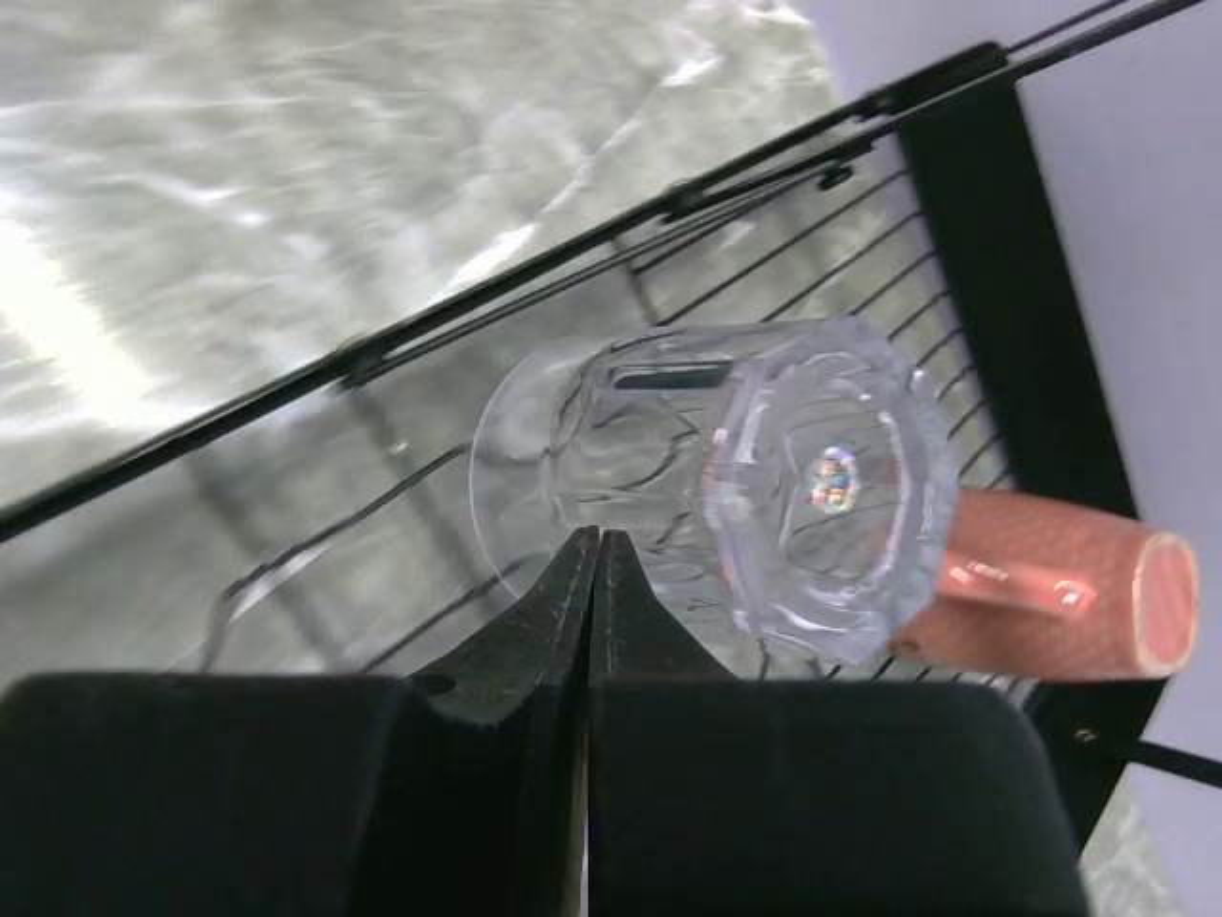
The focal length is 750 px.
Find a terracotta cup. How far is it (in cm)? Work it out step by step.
Location: (1054, 591)
Edge pixels: (1038, 676), (1065, 503)
Apparent size = √((1065 − 1038)² + (676 − 503)²) = 175 px
True size ≈ 5.6 cm
Distance = focal length × true size ÷ apparent size = 750 × 5.6 ÷ 175 = 24.0 cm
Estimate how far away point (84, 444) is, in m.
0.169
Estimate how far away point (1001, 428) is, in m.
0.347
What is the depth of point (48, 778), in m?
0.031
